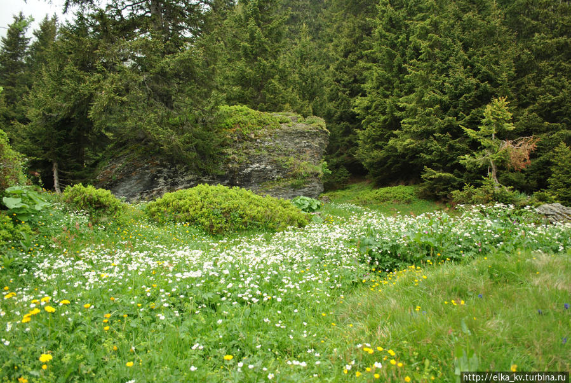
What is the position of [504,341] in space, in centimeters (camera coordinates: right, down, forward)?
(172, 117, 230)

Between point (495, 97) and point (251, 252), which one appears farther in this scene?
point (495, 97)

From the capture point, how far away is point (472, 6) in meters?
17.2

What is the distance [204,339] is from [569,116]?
19781 mm

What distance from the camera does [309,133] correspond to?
15508 millimetres

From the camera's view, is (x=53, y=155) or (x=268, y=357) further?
(x=53, y=155)

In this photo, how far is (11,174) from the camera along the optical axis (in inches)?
211

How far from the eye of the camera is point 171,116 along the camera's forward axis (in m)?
12.8

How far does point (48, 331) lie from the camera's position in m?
2.49

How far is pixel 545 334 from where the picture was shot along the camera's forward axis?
231cm

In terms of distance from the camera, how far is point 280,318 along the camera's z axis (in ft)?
10.6

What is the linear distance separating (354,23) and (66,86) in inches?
919

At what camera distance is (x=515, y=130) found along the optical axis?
49.2 feet

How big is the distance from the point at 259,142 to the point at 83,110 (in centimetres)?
773

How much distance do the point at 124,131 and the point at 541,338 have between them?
14.7 metres

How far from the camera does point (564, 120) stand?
1489 cm

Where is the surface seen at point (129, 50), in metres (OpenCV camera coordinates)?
(-6.43, -5.79, 12.10)

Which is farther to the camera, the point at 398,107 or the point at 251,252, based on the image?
the point at 398,107

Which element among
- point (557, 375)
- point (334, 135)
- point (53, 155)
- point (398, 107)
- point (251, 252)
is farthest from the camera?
point (334, 135)

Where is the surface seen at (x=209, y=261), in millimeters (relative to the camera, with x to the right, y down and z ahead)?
(-1175, 1081, 4574)

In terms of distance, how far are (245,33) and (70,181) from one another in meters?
13.2

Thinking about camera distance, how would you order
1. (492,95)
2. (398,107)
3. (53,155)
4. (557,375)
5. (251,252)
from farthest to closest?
(398,107)
(492,95)
(53,155)
(251,252)
(557,375)

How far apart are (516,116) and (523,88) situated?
1812 millimetres
